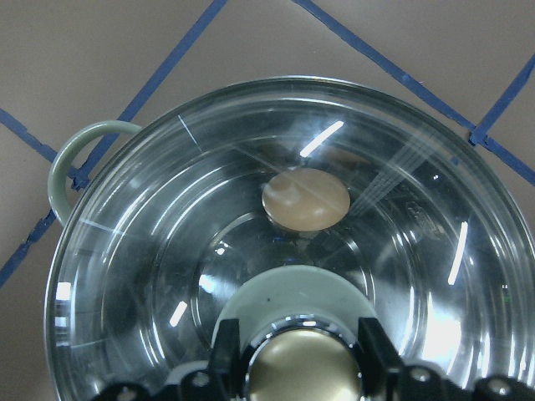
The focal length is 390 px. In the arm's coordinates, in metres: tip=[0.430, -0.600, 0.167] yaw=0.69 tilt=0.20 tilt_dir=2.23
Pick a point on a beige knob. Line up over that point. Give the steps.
Beige knob: at (303, 365)
Going straight down, the gripper lands at: (297, 340)
Error right in the image ≈ 0.000 m
Error up in the image ≈ -0.001 m
Image right, in the arm's axes = (cos(yaw), sin(yaw)) = (cos(0.69), sin(0.69)) = (0.771, 0.637)
Image up, in the arm's axes = (-sin(yaw), cos(yaw)) = (-0.637, 0.771)
Move = error right × image right + error up × image up = 0.000 × (0.771, 0.637) + (-0.001) × (-0.637, 0.771) = (0.001, -0.001) m
New position = tip + move = (0.430, -0.600) + (0.001, -0.001) = (0.431, -0.601) m
Length of the move = √(0.001² + (-0.001)²) = 0.001 m
Lined up already (within 0.02 m)? 0.001 < 0.02, so yes
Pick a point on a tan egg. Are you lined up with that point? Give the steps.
Tan egg: at (305, 200)
Going straight down, the gripper lands at: (297, 340)
Error right in the image ≈ 0.014 m
Error up in the image ≈ 0.067 m
Image right, in the arm's axes = (cos(yaw), sin(yaw)) = (cos(0.69), sin(0.69)) = (0.771, 0.637)
Image up, in the arm's axes = (-sin(yaw), cos(yaw)) = (-0.637, 0.771)
Move = error right × image right + error up × image up = 0.014 × (0.771, 0.637) + 0.067 × (-0.637, 0.771) = (-0.032, 0.061) m
New position = tip + move = (0.430, -0.600) + (-0.032, 0.061) = (0.398, -0.539) m
Length of the move = √((-0.032)² + 0.061²) = 0.069 m
Lined up (within 0.02 m)? 0.069 ≥ 0.02, so no
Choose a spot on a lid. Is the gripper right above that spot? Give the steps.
Lid: at (179, 221)
Going straight down, the gripper lands at: (297, 340)
Error right in the image ≈ -0.070 m
Error up in the image ≈ 0.054 m
Image right, in the arm's axes = (cos(yaw), sin(yaw)) = (cos(0.69), sin(0.69)) = (0.771, 0.637)
Image up, in the arm's axes = (-sin(yaw), cos(yaw)) = (-0.637, 0.771)
Move = error right × image right + error up × image up = -0.070 × (0.771, 0.637) + 0.054 × (-0.637, 0.771) = (-0.088, -0.003) m
New position = tip + move = (0.430, -0.600) + (-0.088, -0.003) = (0.342, -0.603) m
Length of the move = √((-0.088)² + (-0.003)²) = 0.088 m
Lined up (within 0.02 m)? 0.088 ≥ 0.02, so no
